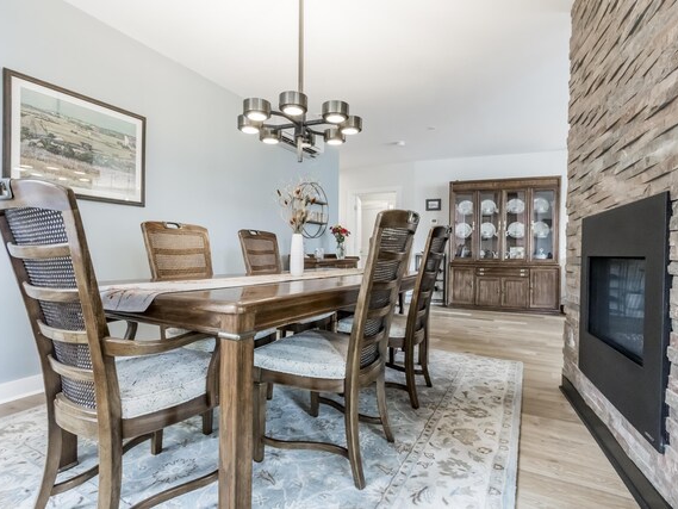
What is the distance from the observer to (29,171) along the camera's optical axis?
2.28 metres

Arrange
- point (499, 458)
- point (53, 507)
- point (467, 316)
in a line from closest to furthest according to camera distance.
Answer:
point (53, 507)
point (499, 458)
point (467, 316)

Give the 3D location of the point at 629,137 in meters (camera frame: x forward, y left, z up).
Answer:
(1.53, -1.22, 0.49)

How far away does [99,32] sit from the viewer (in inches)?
104

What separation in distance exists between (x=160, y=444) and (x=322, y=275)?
114cm

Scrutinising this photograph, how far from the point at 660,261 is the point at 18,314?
3232 mm

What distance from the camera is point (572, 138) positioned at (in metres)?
2.38

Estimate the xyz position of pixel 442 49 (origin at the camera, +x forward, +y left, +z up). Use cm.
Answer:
(291, -82, 162)

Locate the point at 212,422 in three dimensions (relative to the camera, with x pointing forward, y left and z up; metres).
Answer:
(1.88, 0.63, -0.84)

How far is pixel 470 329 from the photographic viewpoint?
4.26 meters

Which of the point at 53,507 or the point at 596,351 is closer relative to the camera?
the point at 53,507

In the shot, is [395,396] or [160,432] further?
[395,396]

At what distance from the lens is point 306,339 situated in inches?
66.8

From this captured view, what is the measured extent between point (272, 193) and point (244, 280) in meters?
2.72

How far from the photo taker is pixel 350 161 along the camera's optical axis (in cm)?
661

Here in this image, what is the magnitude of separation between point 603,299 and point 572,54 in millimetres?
1616

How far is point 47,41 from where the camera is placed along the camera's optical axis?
2.37 metres

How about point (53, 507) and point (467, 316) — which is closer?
point (53, 507)

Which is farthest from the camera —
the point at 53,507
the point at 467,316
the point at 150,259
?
the point at 467,316

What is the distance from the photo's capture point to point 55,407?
117cm

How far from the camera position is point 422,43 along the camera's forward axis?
112 inches

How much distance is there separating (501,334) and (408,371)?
7.82 feet

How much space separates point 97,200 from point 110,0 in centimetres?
129
